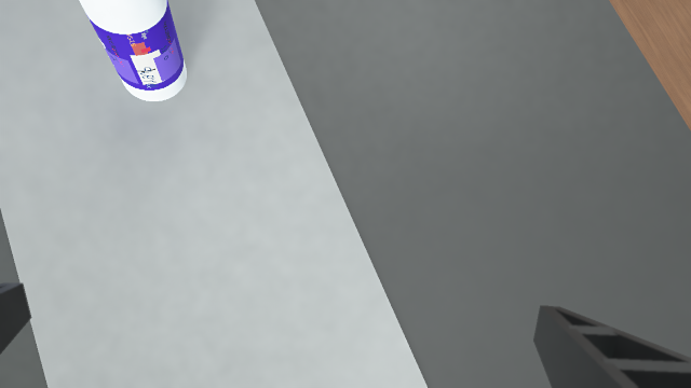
Query: How far back from the lens is the surface at (x=637, y=30)? Tell me briefly.
Result: That's 1474 millimetres.
Query: Distance of the bottle located at (x=140, y=44) from the lens? Tell me briefly.
Result: The camera is 265 millimetres from the bottle located at (x=140, y=44).
Query: how far away is the surface at (x=24, y=153) from the camera in this shot
Tell me briefly.
Result: 298 millimetres.
Query: Say whether the surface at (x=341, y=162) is located less than 200 millimetres from the camera that shot this. (yes/no)
Result: No.
Query: Give the 3D distance separating the surface at (x=459, y=332) and the bottle located at (x=140, y=44). Tell me briefly.
Result: I get 275 millimetres.
